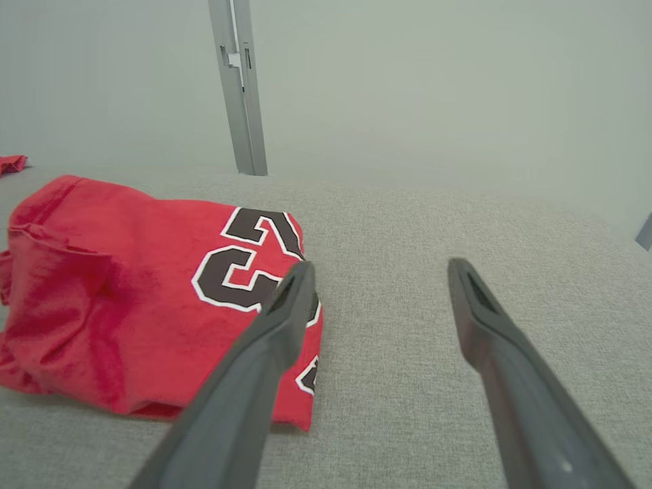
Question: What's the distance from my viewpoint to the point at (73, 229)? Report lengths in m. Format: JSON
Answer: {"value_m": 0.25}

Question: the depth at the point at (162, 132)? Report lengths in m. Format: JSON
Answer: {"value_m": 0.81}

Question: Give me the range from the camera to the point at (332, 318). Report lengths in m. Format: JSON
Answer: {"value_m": 0.25}

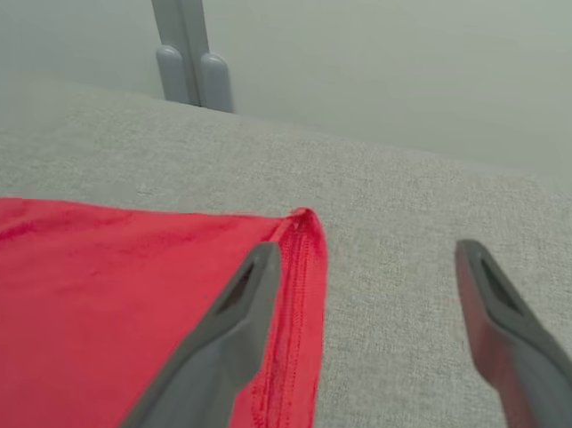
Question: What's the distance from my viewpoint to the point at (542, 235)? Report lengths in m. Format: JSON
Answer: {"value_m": 0.29}

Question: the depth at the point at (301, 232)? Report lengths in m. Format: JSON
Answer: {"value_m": 0.27}

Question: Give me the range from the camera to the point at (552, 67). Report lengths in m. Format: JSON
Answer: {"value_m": 0.50}

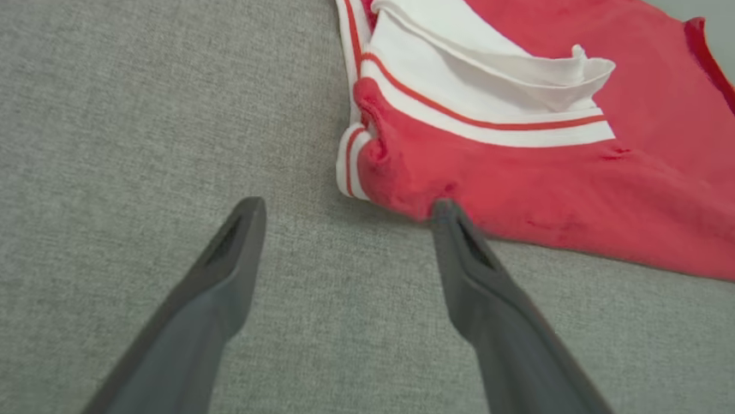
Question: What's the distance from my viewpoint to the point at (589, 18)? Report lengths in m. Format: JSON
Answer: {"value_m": 0.30}

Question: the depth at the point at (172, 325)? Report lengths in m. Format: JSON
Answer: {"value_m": 0.07}

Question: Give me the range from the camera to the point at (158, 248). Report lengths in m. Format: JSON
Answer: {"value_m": 0.13}

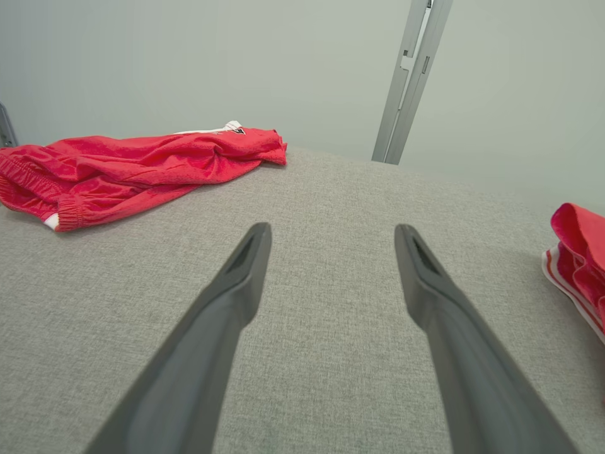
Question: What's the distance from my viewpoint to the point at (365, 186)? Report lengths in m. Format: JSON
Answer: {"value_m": 0.38}

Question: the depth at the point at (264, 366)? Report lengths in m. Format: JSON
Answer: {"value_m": 0.19}

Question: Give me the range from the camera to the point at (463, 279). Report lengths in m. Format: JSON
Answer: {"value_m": 0.26}

